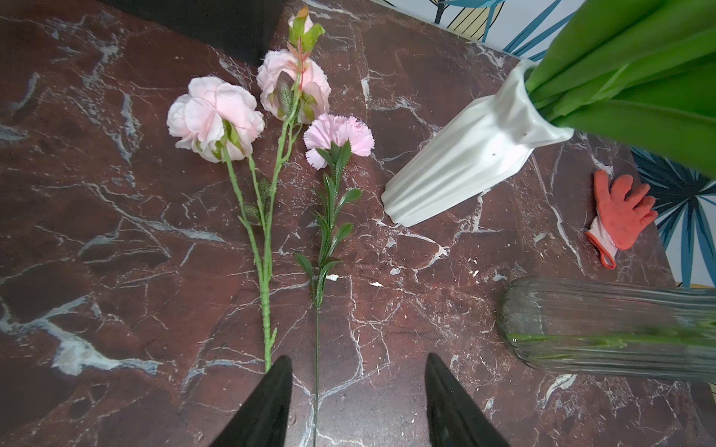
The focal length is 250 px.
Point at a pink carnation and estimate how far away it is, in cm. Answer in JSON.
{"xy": [339, 129], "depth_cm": 24.4}
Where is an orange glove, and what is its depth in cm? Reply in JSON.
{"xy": [625, 216], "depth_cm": 46.8}
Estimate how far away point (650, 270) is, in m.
0.472
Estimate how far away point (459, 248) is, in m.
0.332
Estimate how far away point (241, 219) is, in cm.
23.2
